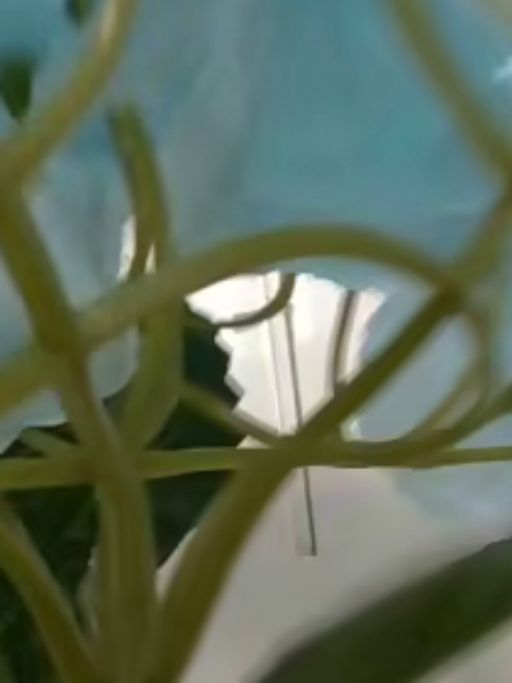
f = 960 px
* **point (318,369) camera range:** 0.239 meters
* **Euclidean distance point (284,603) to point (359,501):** 0.030 meters
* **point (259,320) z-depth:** 0.240 meters
